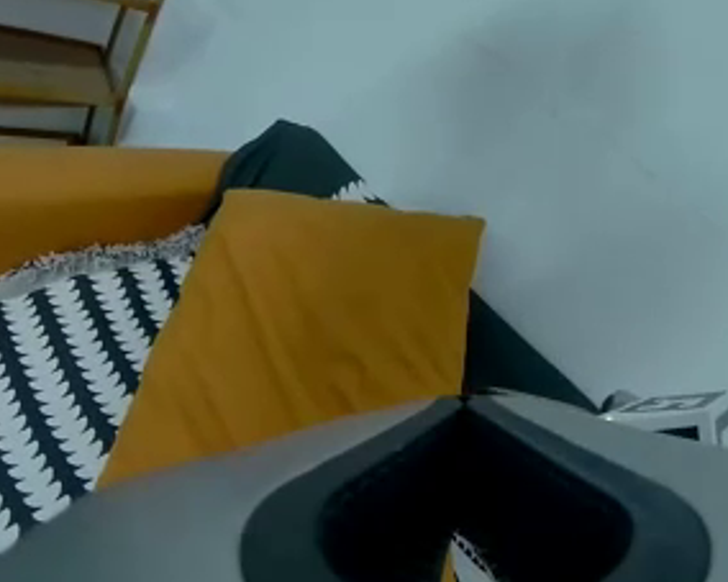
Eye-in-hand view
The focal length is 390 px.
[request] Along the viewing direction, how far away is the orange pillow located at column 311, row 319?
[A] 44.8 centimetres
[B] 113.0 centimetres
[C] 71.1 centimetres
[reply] A
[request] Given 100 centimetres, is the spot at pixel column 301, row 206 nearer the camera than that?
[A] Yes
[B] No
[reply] A
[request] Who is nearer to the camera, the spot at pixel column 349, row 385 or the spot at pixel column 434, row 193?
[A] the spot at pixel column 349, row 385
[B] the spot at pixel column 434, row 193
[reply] A
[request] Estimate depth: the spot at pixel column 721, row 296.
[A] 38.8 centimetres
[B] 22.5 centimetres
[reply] A
